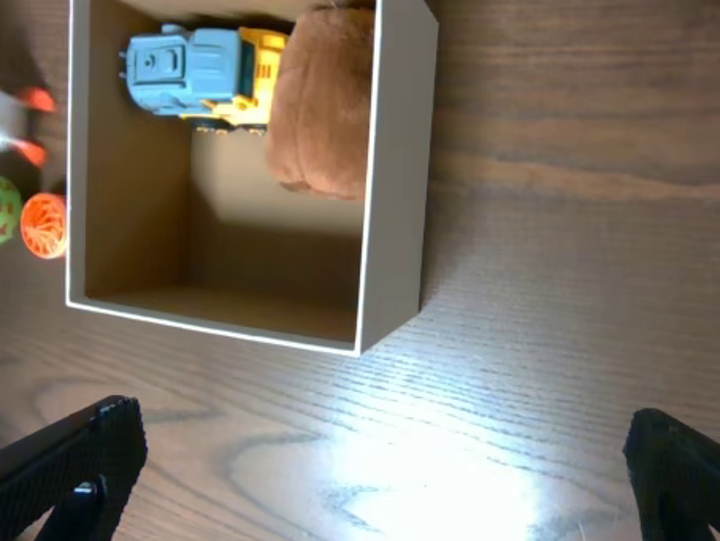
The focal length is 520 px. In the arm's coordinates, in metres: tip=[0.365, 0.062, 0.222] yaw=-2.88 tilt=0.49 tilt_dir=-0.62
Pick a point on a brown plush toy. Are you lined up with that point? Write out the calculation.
Brown plush toy: at (319, 119)
Going straight down, the gripper lands at: (505, 292)
Error right in the picture ≈ -0.084 m
Error up in the picture ≈ 0.093 m
Picture right, in the arm's axes = (cos(yaw), sin(yaw)) = (cos(-2.88), sin(-2.88)) = (-0.966, -0.259)
Picture up, in the arm's axes = (-sin(yaw), cos(yaw)) = (0.259, -0.966)
Move = error right × picture right + error up × picture up = -0.084 × (-0.966, -0.259) + 0.093 × (0.259, -0.966) = (0.105, -0.068) m
New position = tip + move = (0.365, 0.062) + (0.105, -0.068) = (0.470, -0.006) m
Length of the move = √(0.105² + (-0.068)²) = 0.125 m
Lined up (within 0.02 m)? 0.125 ≥ 0.02, so no
